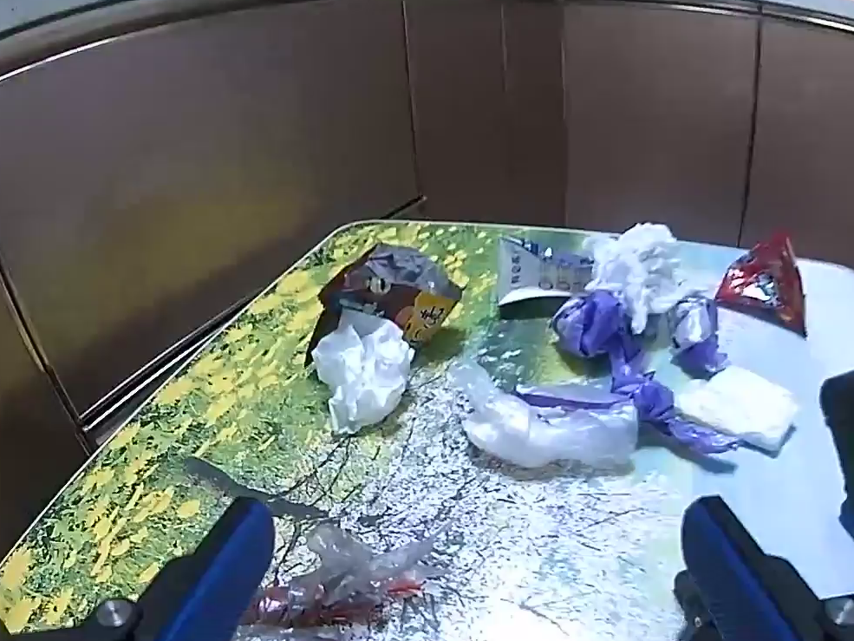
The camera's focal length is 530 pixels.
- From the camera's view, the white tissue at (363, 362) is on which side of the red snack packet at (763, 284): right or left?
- Left.
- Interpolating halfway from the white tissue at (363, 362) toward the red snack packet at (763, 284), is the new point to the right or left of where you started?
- Right.
